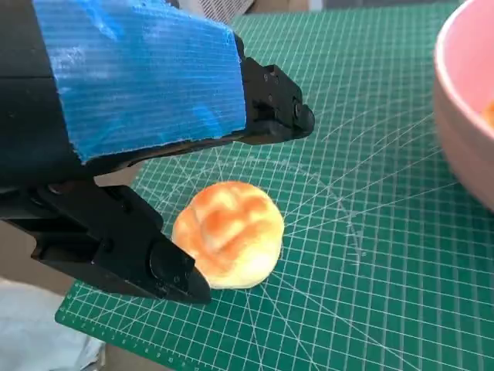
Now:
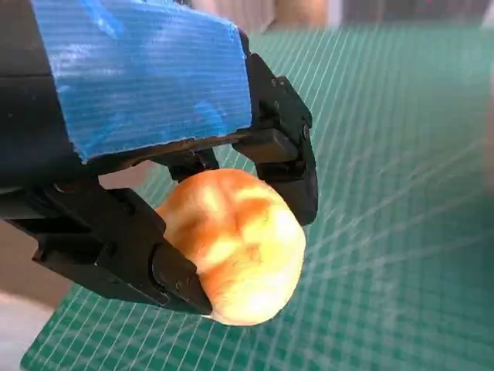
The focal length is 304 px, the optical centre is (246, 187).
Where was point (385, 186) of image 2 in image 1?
[359, 151]
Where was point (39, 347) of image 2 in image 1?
[69, 304]
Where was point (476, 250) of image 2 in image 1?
[433, 198]
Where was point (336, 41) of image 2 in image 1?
[316, 19]
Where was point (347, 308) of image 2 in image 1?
[327, 253]
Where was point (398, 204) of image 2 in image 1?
[370, 165]
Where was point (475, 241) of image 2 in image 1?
[433, 192]
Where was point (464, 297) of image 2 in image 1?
[421, 237]
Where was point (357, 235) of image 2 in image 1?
[335, 193]
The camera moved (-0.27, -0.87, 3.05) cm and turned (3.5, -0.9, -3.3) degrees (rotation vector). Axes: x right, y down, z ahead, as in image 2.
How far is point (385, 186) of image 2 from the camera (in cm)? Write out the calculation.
In image 1: (359, 151)
Lens distortion: small
Corrected for the turn = (359, 151) rotated by (-3.5, 0.9, 3.3) degrees = (365, 176)
Shift in x = 365 - 385 = -20 px
Pixels from centre = 365 - 246 = 119 px
Depth = (focal length * move right - pixels from centre * move ahead) / shift = (304 * (-0.27) - 119 * 3.05) / (-20) = (-82.08 - 362.95) / (-20) = -445.03 / (-20) = 22.3 cm
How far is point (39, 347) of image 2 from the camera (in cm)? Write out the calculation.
In image 1: (69, 304)
Lens distortion: small
Corrected for the turn = (69, 304) rotated by (-3.5, 0.9, 3.3) degrees = (64, 314)
Shift in y = 314 - 347 = -33 px
Pixels from centre = 314 - 187 = 127 px
Depth = (focal length * move down - pixels from centre * move ahead) / shift = (304 * (-0.87) - 127 * 3.05) / (-33) = (-264.48 - 387.35) / (-33) = -651.83 / (-33) = 19.8 cm
